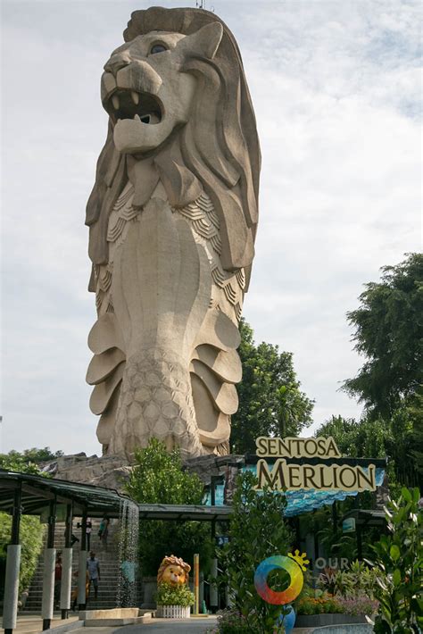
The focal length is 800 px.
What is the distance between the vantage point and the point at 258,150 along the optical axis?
33969mm

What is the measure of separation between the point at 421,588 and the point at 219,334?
25.4 metres

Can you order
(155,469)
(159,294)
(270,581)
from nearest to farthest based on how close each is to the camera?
1. (270,581)
2. (155,469)
3. (159,294)

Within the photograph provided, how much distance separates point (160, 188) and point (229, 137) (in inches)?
149

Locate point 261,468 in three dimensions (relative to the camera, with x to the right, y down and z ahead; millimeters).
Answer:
(1127, 3442, 18172)

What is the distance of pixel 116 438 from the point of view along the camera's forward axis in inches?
1105

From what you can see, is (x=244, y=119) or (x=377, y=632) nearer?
(x=377, y=632)

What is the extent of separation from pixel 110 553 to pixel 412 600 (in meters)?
15.6

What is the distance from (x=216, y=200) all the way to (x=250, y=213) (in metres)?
2.22

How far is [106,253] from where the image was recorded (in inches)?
1278

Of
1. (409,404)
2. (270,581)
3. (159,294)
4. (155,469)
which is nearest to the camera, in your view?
(270,581)

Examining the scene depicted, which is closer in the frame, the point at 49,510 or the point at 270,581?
the point at 270,581

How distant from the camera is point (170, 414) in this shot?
27.5 m

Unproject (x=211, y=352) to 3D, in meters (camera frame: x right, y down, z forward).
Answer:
(-0.02, 1.36, 30.84)

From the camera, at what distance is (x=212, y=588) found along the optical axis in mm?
17922

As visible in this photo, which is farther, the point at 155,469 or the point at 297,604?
the point at 155,469

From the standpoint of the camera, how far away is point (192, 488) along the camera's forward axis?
2103 centimetres

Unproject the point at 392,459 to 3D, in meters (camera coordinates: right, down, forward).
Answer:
(7.20, 5.67, 31.80)

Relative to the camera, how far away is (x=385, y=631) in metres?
5.36

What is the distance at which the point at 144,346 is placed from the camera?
28.4 metres

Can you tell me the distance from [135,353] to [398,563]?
23.6 meters

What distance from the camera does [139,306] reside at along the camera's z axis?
2938 cm

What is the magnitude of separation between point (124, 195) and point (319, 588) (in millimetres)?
20740
